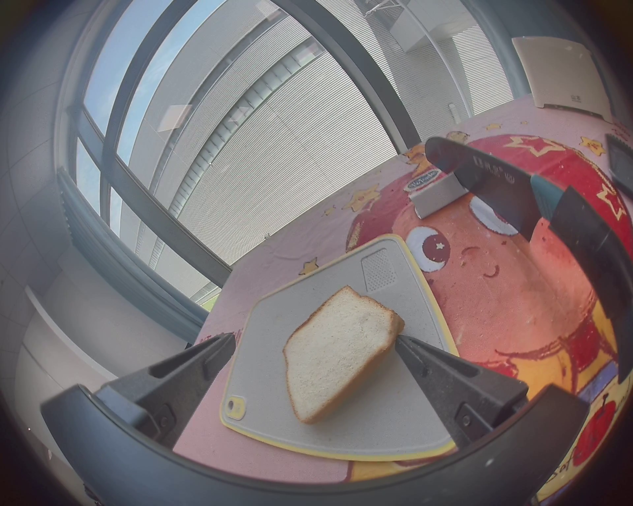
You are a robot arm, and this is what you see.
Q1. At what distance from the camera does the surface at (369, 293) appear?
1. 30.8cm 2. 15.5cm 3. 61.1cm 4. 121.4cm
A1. 2

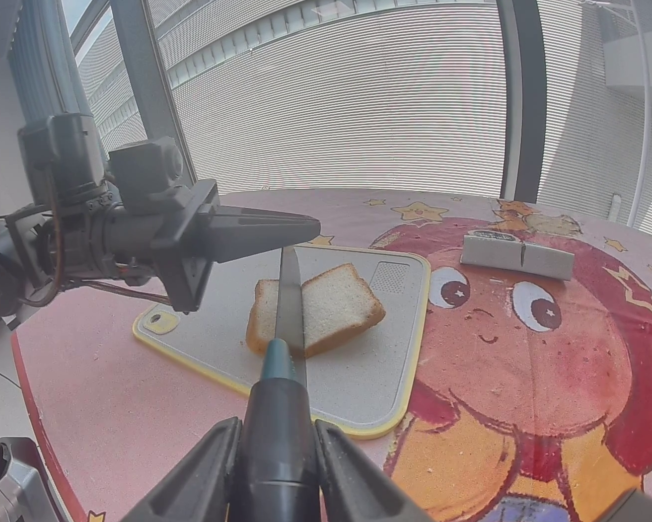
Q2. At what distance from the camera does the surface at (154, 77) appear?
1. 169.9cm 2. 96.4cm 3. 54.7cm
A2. 2

